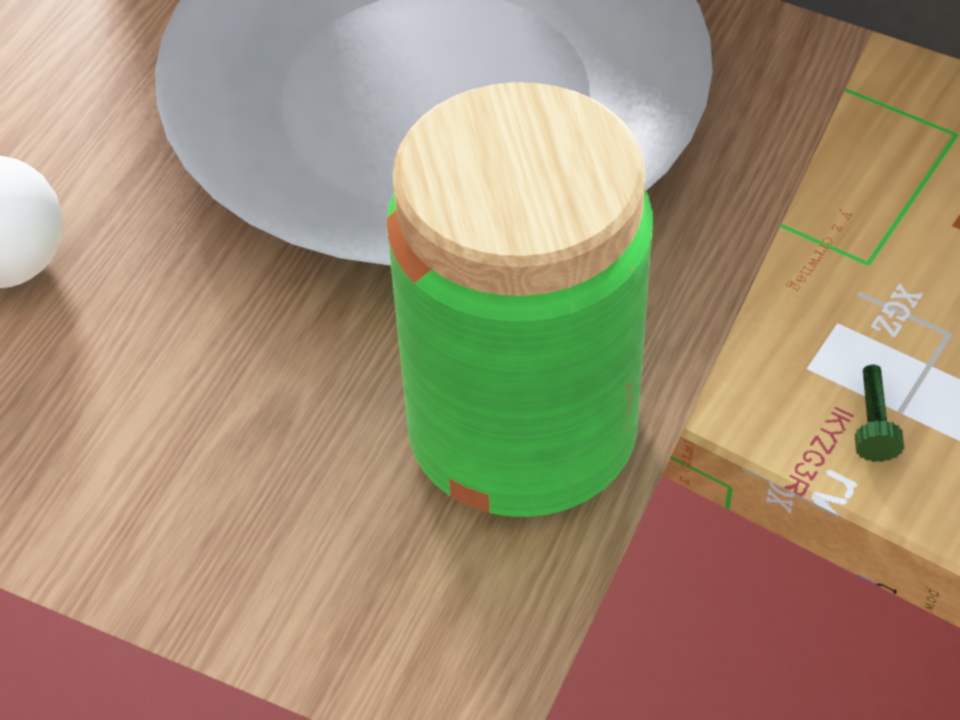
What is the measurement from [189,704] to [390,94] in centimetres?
63.4

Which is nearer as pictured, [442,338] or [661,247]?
[442,338]

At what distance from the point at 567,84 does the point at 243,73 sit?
0.12 metres

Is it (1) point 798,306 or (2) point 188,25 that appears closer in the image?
(1) point 798,306

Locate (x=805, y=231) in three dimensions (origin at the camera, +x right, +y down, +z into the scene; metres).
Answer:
(0.109, -0.043, 0.597)

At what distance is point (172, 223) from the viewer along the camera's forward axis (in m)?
0.61

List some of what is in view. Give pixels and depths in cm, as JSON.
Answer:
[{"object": "bolt", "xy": [877, 429], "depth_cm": 53.0}, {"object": "jar", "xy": [520, 295], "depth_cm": 45.0}]

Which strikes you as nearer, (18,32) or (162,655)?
(162,655)

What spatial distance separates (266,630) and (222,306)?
0.400ft

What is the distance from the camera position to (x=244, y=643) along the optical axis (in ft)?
1.67

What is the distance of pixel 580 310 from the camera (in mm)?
453

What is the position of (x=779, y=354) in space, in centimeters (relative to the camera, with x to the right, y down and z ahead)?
(9.5, -0.2, 56.6)

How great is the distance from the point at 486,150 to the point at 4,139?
24.4 cm

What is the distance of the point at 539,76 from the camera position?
0.64 metres

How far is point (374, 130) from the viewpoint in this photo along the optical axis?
625mm

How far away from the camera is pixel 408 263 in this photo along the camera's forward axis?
18.17 inches

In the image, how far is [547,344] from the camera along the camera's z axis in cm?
46.0

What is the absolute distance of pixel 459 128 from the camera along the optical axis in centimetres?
46.5
